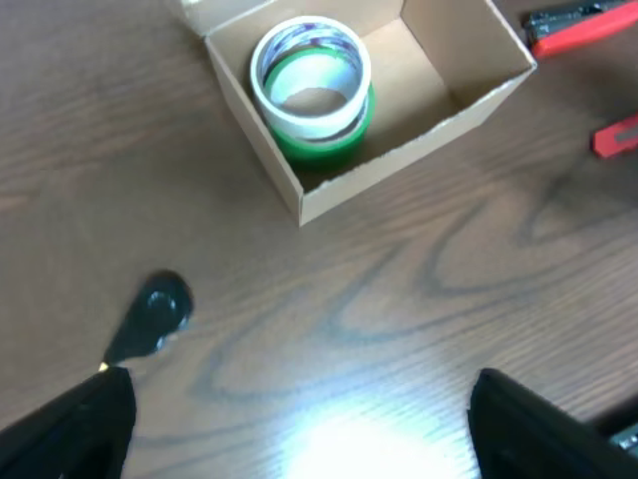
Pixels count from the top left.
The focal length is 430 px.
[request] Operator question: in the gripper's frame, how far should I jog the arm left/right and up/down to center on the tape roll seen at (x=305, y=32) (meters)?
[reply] right: 0.005 meters; up: 0.070 meters
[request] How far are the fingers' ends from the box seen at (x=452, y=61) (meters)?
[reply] 0.362 meters
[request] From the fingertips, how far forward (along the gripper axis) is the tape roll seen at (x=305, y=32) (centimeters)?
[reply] 29.5 centimeters
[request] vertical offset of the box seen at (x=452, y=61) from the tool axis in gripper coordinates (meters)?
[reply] up: 0.047 meters
